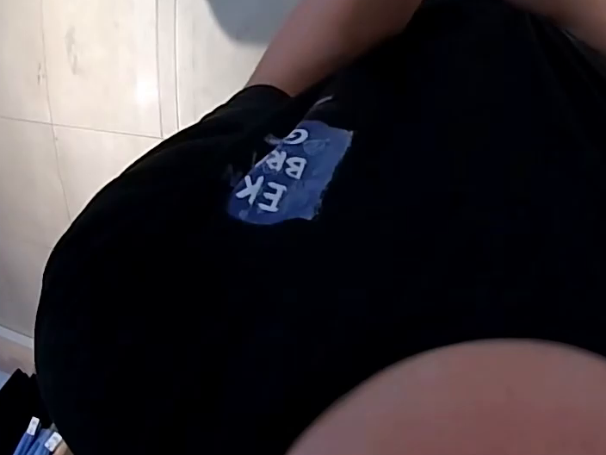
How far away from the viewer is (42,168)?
184.0 centimetres

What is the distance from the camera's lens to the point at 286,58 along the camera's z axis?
1.253 feet

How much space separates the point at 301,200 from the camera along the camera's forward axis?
23.9 cm

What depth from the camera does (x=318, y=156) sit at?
262mm
